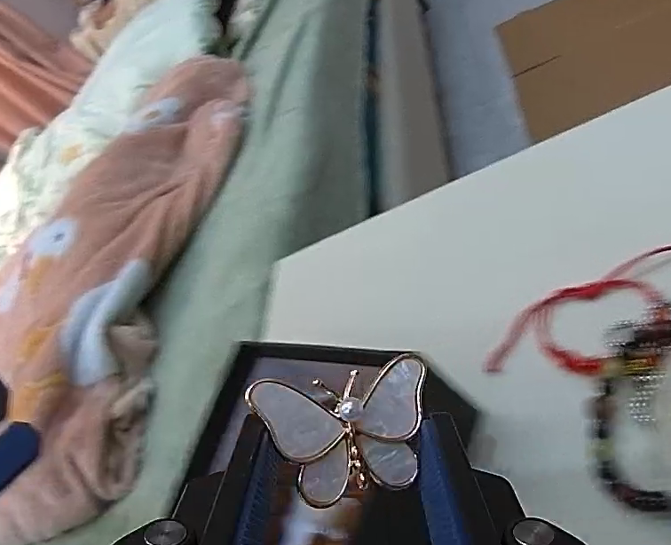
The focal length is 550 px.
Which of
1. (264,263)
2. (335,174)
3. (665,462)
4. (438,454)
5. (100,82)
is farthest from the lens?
(100,82)

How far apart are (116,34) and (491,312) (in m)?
1.93

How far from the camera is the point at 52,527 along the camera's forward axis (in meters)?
0.36

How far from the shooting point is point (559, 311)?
0.22 meters

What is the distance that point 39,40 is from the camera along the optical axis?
5.555 ft

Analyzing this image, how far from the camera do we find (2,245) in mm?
1099

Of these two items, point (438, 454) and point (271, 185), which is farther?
point (271, 185)

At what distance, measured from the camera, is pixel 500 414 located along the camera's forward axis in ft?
0.71

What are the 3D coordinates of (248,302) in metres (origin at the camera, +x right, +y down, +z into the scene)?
(-0.063, 0.021, 0.393)

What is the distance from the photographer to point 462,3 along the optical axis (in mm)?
1392

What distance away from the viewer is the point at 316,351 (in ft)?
0.74

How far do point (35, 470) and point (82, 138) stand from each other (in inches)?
27.04

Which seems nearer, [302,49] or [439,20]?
[302,49]

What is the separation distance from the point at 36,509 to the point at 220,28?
2.513ft

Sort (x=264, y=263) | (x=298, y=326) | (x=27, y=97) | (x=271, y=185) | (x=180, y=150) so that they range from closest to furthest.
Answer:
(x=298, y=326)
(x=264, y=263)
(x=271, y=185)
(x=180, y=150)
(x=27, y=97)

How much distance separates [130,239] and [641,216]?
1.451 ft

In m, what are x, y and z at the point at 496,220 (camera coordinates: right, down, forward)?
(0.083, -0.027, 0.276)

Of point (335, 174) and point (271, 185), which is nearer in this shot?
point (271, 185)

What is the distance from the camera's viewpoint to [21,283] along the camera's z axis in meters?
0.55

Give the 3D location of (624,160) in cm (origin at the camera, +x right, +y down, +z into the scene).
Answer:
(14.2, -5.6, 23.9)

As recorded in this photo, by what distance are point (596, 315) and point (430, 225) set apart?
4.68 inches

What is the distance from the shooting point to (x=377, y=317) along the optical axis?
0.963 feet

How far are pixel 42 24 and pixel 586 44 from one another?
74.35 inches
